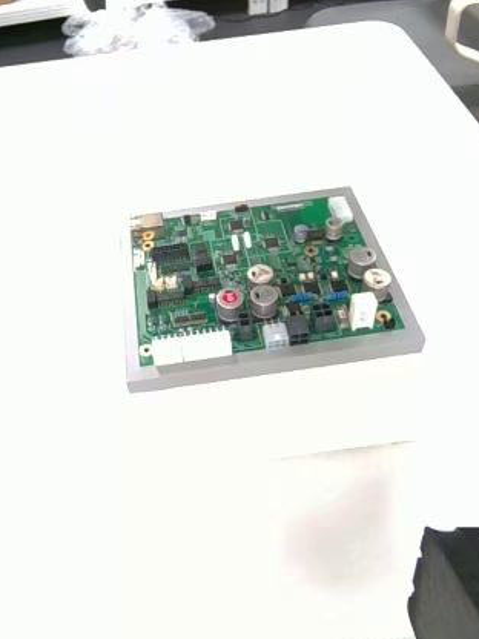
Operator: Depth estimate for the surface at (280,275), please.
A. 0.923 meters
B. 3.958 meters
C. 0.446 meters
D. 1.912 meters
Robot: C
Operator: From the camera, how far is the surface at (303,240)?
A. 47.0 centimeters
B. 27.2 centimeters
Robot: A
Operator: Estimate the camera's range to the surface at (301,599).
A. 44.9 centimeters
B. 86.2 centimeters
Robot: A
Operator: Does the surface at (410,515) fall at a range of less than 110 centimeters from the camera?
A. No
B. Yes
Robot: B
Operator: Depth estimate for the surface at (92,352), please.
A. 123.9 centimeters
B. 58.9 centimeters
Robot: B
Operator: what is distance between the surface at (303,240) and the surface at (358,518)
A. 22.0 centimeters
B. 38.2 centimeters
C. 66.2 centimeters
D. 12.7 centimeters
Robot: A
